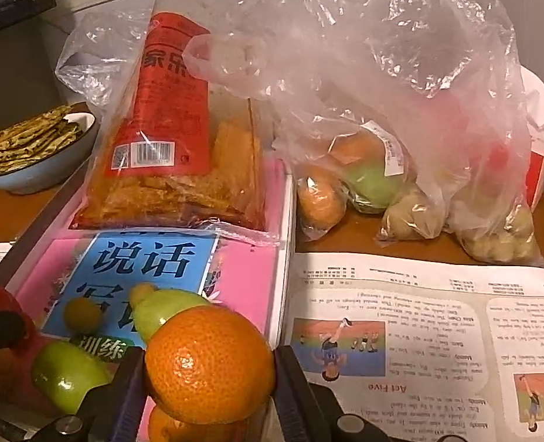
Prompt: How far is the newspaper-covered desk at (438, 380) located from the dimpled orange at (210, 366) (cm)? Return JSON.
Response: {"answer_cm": 16.2}

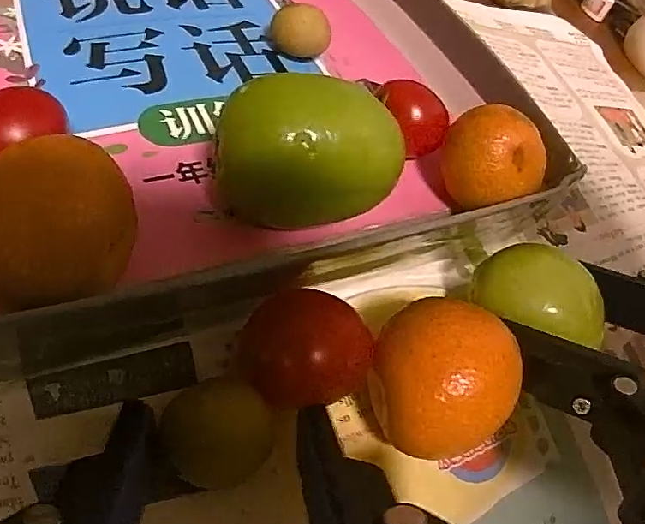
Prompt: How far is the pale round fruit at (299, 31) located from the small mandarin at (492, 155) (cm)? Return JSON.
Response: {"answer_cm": 8.7}

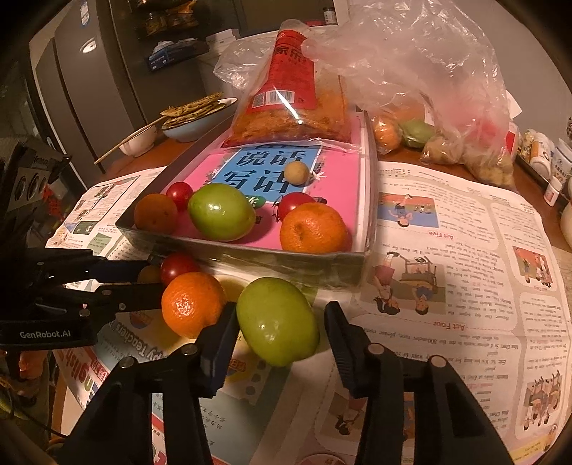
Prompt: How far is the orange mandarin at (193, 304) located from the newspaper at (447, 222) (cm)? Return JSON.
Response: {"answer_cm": 20.6}

